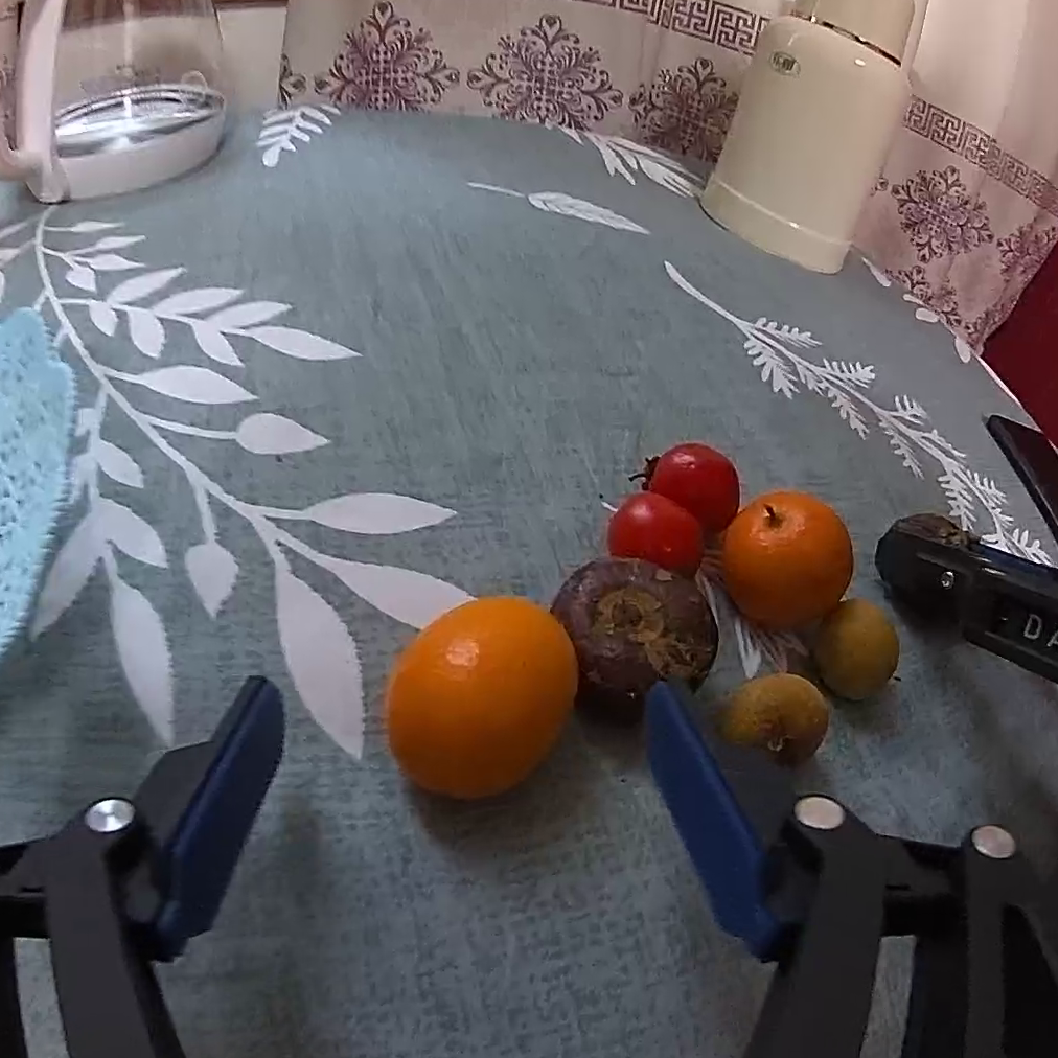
**will need to grip the orange seen at [480, 694], how wide is it
In metres, please. Round it.**
~0.04 m

**How far into the scene is the cream appliance seen at [823, 95], counting from the camera? In metres, please. Round it.**
~0.31 m

**I want to know how far the orange seen at [480, 694] is from the camera. In metres, please. Round it.**
~0.12 m

